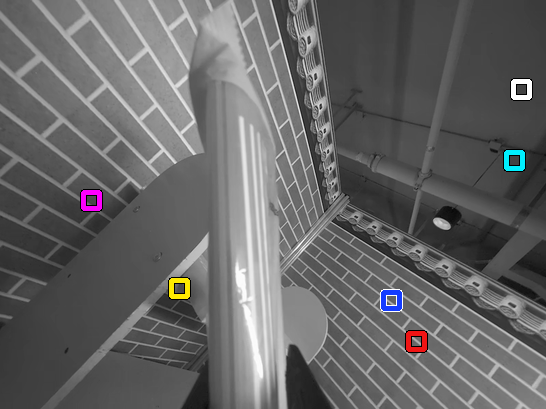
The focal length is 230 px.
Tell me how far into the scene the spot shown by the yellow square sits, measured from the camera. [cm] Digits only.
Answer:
24.0
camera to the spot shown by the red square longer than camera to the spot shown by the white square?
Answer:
no
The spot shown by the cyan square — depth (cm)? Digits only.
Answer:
232.7
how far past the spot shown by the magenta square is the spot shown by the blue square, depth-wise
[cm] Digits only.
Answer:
35.6
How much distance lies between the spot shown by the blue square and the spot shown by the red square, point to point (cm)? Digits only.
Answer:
11.7
